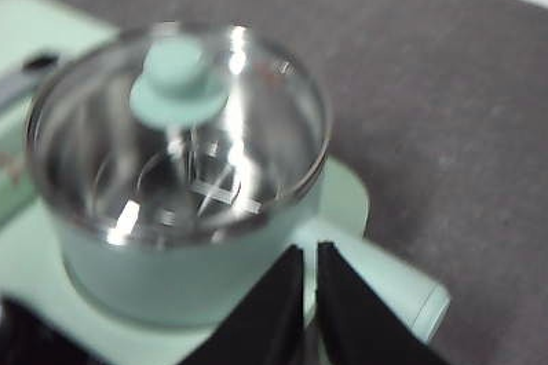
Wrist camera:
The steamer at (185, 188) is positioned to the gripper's left.
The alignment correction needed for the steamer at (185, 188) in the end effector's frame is 7.0 cm to the left and 9.4 cm down.
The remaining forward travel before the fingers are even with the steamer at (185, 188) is 21.0 cm.
